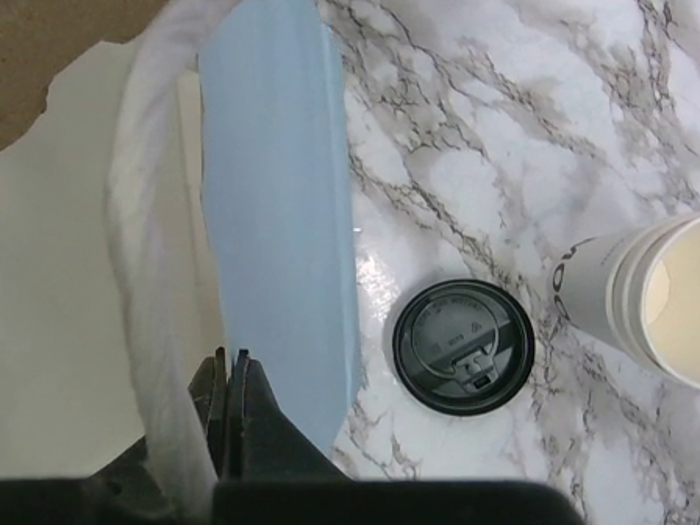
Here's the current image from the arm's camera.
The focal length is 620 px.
Q1. Let me know whether the lid at 463,339 exceeds 210 millimeters in width. (Y/N)
A1. N

Q2. In the actual world, the cup at 664,289 is how far from the lid at 463,339? Give it in millimeters.
A2. Roughly 125 millimeters

